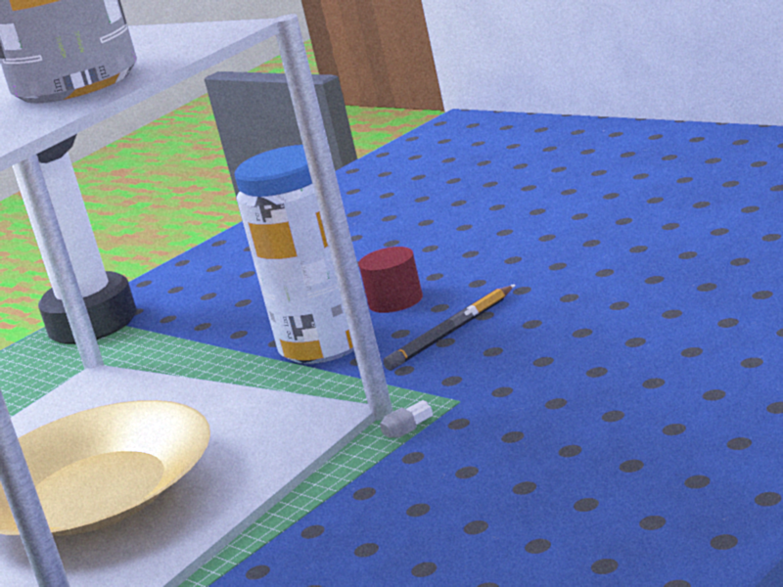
* **the plug seen at x=404, y=420 ↔ the pencil seen at x=445, y=328 distance (cm):** 14
* **the cylinder seen at x=391, y=279/point x=321, y=448 farther from lens:** cylinder seen at x=391, y=279
* **depth of the pencil seen at x=445, y=328 (cm):** 112
* **depth reading for point x=189, y=236 (cm):** 378
